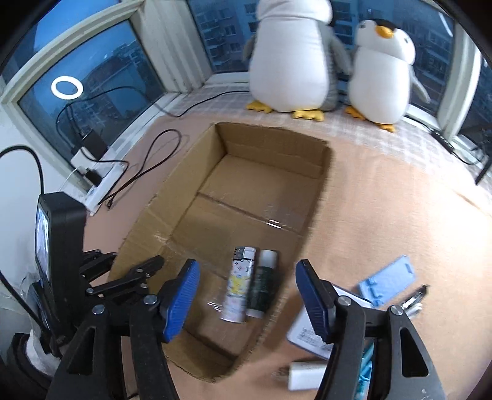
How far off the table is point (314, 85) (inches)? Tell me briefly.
Its height is 2.6 in.
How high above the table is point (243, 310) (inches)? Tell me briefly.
Its height is 0.8 in.
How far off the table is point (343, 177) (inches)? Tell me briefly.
It's 0.0 in up.
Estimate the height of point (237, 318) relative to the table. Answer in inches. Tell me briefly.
It's 0.8 in up.
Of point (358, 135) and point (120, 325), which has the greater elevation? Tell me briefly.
Point (120, 325) is higher.
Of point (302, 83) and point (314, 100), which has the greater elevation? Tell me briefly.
It's point (302, 83).
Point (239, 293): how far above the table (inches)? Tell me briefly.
Its height is 0.7 in.
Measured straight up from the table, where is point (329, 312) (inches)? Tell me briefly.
Its height is 4.9 in.
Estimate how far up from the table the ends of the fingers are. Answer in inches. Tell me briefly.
The drop is 3.2 in.
